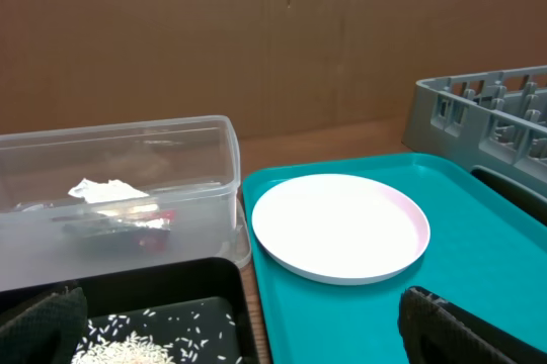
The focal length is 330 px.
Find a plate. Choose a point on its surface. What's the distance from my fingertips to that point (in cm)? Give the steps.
Where the fingertips would meet: pixel (241, 299), depth ≈ 9.5 cm
Plate: pixel (340, 228), depth ≈ 37.1 cm
Forward = object depth - fingertip depth = 37.1 - 9.5 = 27.6 cm
Right of the fingertips ≈ 11.0 cm
Down from the fingertips ≈ 1.7 cm
Straight-line distance = sqrt(forward^2 + right^2 + down^2) = sqrt(27.6^2 + 11.0^2 + 1.7^2) = 29.8 cm
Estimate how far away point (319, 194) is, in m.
0.423
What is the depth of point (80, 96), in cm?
53.9
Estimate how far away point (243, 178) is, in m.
0.503
